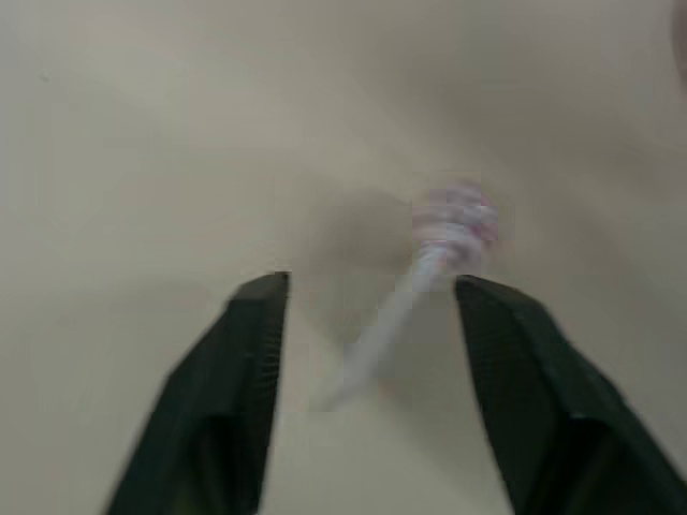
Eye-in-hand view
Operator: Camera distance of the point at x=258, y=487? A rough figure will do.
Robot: about 0.07 m
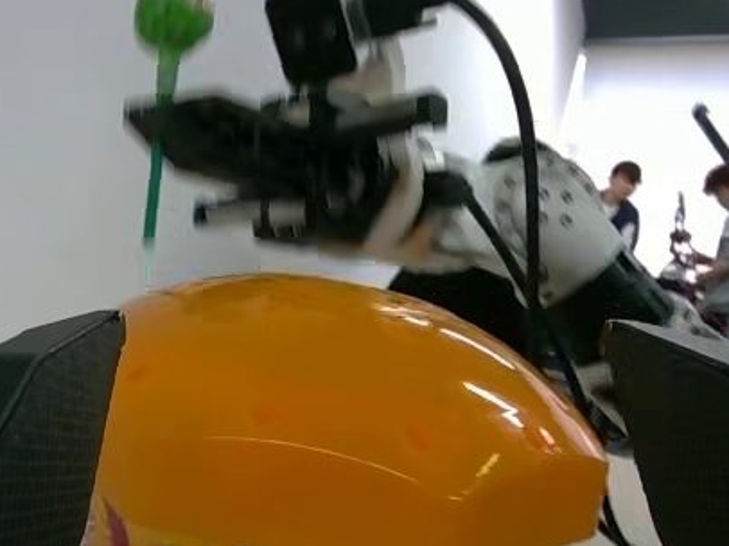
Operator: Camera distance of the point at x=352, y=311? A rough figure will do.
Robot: about 0.15 m
